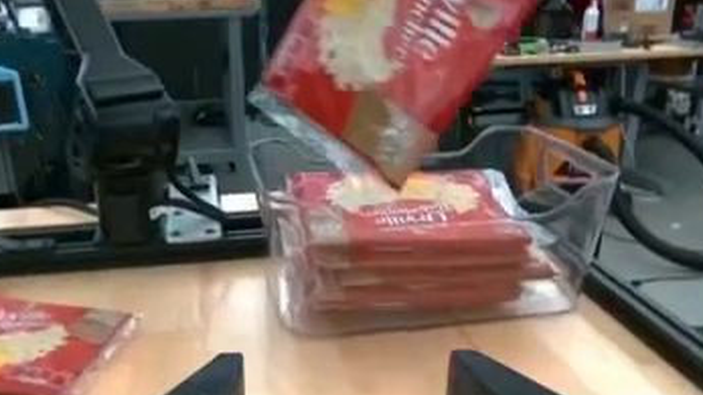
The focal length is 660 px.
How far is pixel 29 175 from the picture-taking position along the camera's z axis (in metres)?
2.550

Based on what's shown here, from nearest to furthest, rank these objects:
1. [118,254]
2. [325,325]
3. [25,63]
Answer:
[325,325] → [118,254] → [25,63]

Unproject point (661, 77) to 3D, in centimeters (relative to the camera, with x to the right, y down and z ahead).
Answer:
(159.6, -60.8, 366.8)

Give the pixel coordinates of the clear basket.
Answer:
(566, 201)

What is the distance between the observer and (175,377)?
40.5 cm

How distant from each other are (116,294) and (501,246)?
30.1 centimetres

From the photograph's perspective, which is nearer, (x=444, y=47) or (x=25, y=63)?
(x=444, y=47)

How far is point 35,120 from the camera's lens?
8.089 feet

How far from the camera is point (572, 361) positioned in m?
0.440

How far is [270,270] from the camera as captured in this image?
20.80 inches

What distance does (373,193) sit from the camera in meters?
0.481

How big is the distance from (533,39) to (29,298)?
3.193 m

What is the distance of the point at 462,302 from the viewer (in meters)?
0.474

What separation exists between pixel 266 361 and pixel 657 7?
11.578 feet

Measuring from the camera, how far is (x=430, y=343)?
0.457 meters

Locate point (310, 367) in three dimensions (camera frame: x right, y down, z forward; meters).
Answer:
(-0.027, 0.112, 0.421)

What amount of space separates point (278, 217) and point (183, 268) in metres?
0.148

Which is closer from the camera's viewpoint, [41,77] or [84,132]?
[84,132]
